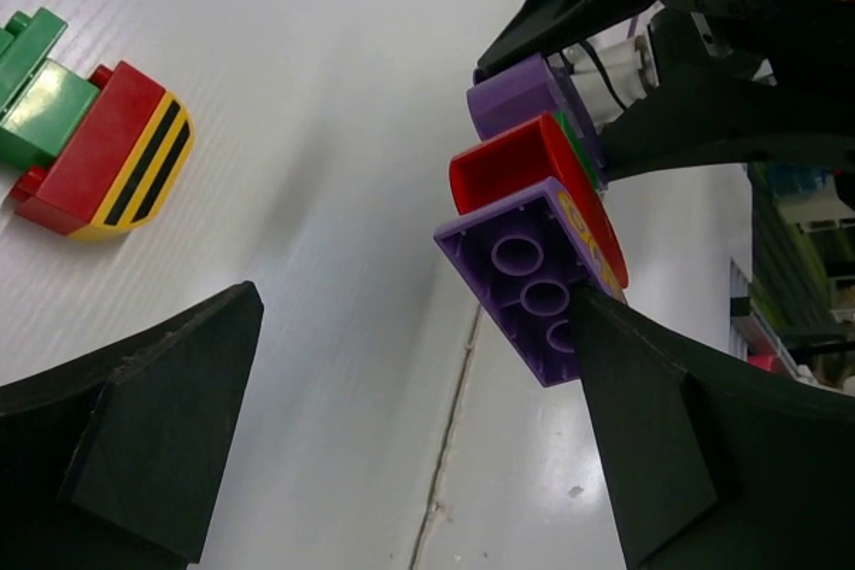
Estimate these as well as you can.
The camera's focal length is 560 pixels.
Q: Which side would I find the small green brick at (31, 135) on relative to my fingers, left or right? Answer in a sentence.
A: To center on the small green brick at (31, 135), the arm must translate left.
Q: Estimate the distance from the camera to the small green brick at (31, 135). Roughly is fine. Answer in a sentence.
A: The small green brick at (31, 135) has a depth from the camera of 19 centimeters.
